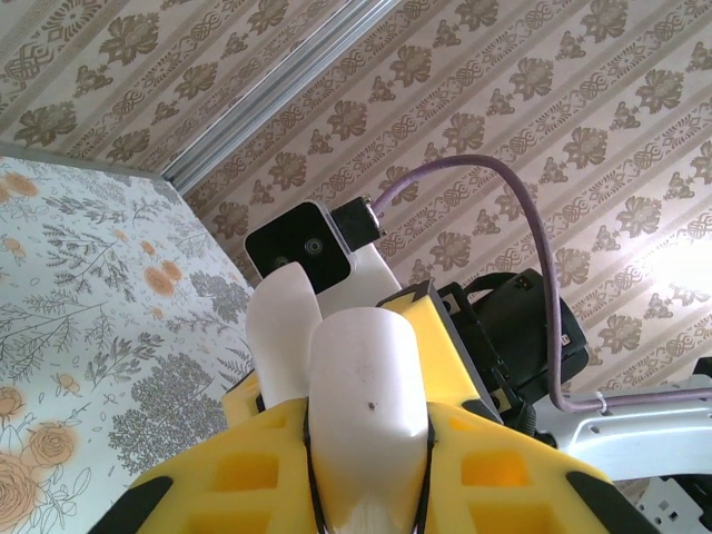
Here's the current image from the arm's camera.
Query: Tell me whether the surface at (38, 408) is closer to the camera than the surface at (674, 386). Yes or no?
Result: yes
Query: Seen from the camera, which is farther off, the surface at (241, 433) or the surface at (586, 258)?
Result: the surface at (586, 258)
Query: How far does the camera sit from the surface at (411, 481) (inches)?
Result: around 2.7 in
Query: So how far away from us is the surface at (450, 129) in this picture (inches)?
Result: around 28.1 in
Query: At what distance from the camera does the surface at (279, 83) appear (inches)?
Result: around 28.1 in
